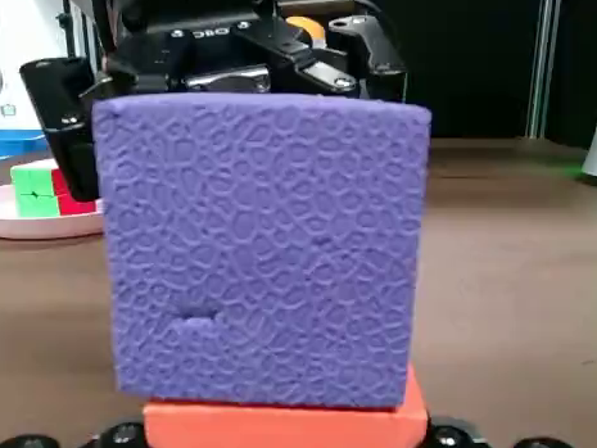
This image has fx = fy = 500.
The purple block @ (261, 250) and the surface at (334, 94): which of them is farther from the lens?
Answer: surface at (334, 94)
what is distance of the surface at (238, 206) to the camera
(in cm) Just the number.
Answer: 9.0
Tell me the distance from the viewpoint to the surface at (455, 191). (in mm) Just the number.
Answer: 628
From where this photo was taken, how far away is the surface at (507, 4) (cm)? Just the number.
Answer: 123.7
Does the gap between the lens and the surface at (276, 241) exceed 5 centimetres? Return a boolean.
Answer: True
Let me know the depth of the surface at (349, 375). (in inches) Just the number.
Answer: 3.9
